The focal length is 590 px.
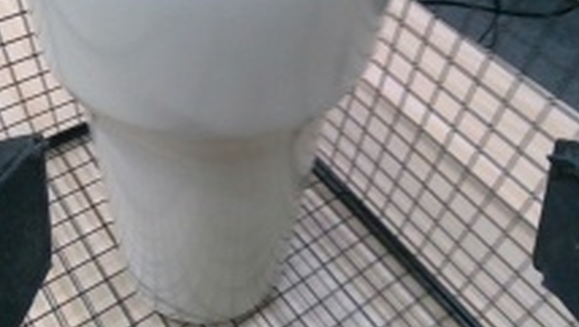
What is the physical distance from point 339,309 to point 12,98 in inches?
8.73

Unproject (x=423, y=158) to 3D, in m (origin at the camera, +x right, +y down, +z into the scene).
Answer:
(0.076, -0.004, 0.348)

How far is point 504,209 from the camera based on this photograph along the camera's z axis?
0.33 metres

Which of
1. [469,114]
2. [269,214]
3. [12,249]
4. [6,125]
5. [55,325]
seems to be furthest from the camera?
[469,114]

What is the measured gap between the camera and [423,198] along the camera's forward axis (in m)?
0.33

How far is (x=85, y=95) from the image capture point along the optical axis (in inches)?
5.57

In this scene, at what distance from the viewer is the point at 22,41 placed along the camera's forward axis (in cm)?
36.5

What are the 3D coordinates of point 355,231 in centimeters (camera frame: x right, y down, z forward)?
(3.3, 3.4, 31.1)

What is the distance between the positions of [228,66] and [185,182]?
0.177 ft

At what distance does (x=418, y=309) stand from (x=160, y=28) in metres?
0.21

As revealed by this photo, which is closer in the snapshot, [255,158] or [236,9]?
[236,9]

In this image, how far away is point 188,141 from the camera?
0.15m

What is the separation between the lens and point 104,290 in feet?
0.89

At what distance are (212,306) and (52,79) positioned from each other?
0.617 ft

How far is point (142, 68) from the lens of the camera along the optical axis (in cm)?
12.5

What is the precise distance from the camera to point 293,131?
0.16 metres

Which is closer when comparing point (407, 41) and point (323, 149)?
point (323, 149)

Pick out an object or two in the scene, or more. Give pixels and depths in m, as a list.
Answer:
- tumbler [204, 90]: 0.130 m
